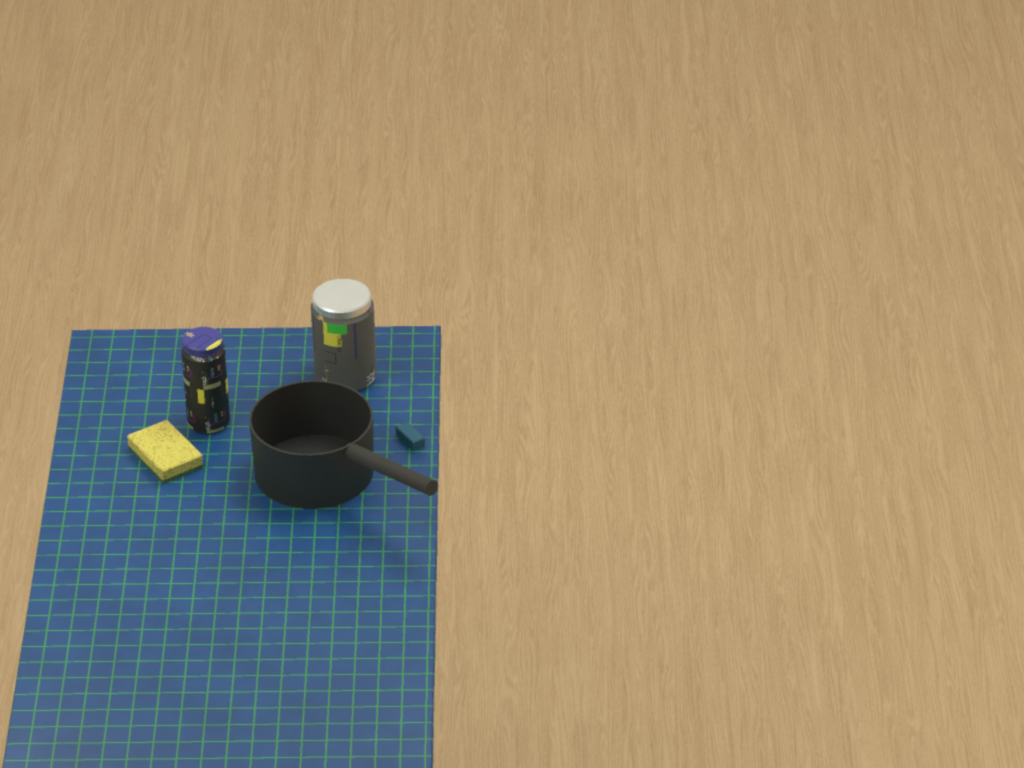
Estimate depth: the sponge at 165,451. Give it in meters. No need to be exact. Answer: around 5.0 metres
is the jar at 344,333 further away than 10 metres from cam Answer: no
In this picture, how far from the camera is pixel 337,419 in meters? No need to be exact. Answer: around 5.1 metres
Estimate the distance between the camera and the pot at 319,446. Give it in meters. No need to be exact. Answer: around 5.1 metres
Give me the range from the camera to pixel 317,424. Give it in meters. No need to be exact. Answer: around 5.1 metres
